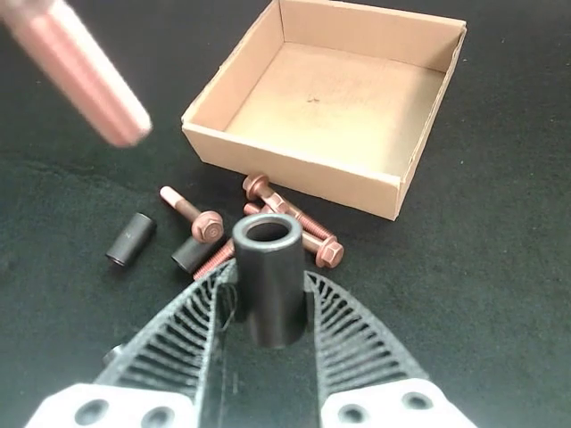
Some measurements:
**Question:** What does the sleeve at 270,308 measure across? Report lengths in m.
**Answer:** 0.019 m

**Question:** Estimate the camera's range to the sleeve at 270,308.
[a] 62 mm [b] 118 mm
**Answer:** [b] 118 mm

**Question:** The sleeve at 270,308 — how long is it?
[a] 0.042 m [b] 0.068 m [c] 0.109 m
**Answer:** [a] 0.042 m

